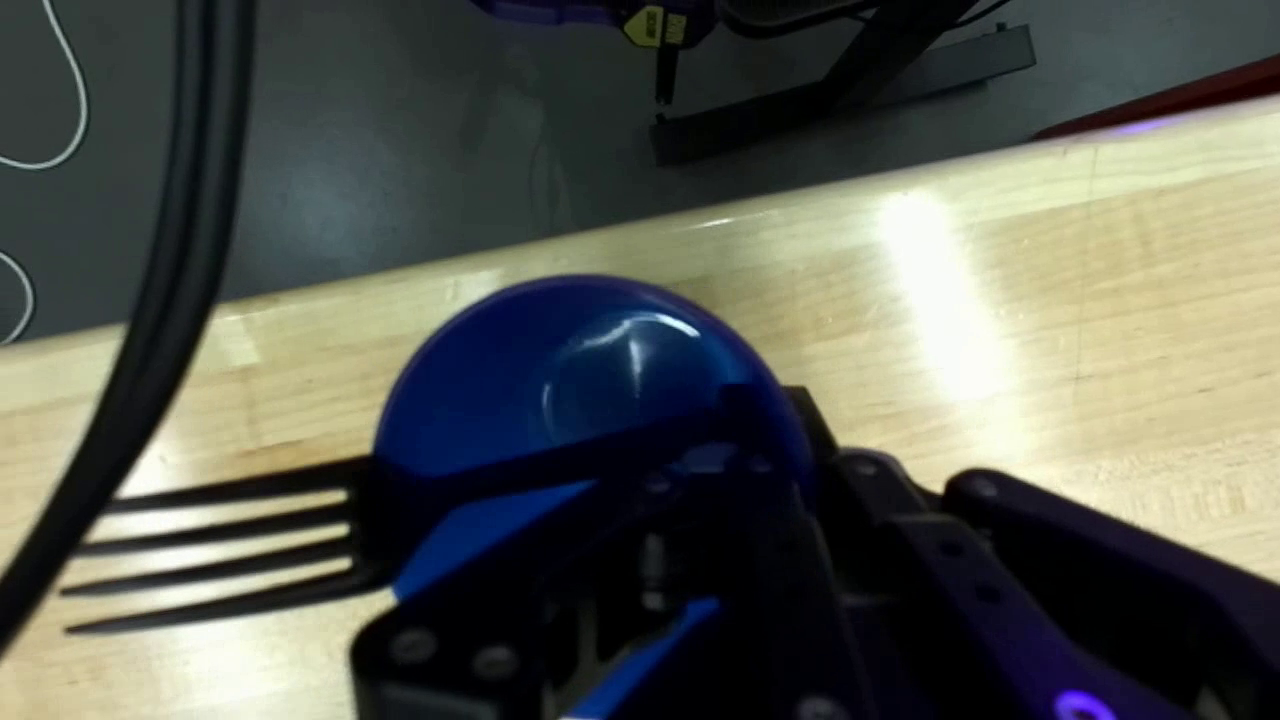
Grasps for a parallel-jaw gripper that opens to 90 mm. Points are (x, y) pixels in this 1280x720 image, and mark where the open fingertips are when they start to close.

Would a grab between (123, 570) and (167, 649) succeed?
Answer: Yes

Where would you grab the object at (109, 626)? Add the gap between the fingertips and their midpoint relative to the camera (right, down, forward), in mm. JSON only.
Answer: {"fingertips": [[140, 566], [171, 651]], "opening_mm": 28, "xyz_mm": [-151, 77, 228]}

